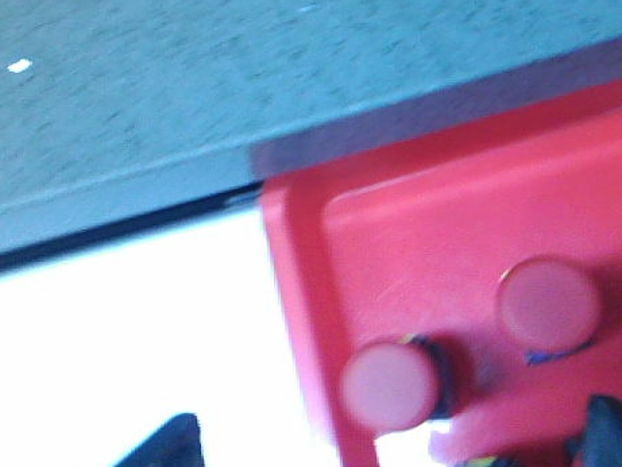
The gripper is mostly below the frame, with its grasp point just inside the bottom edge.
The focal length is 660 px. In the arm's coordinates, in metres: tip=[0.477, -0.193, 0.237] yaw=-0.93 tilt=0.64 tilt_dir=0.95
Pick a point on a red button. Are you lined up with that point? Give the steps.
Red button: pixel (548, 300)
Where the gripper would land if it went straight down: (492, 446)
Error right in the image ≈ 0.030 m
Error up in the image ≈ 0.050 m
Image right, in the arm's axes = (cos(yaw), sin(yaw)) = (cos(-0.93), sin(-0.93)) = (0.598, -0.802)
Image up, in the arm's axes = (-sin(yaw), cos(yaw)) = (0.802, 0.598)
Move = error right * image right + error up * image up = 0.030 * (0.598, -0.802) + 0.050 * (0.802, 0.598) = (0.058, 0.006) m
New position = tip + move = (0.477, -0.193) + (0.058, 0.006) = (0.535, -0.187) m
Distance to move = sqrt(0.058^2 + 0.006^2) = 0.058 m
Lined up (within 0.02 m)? 0.058 >= 0.02, so no
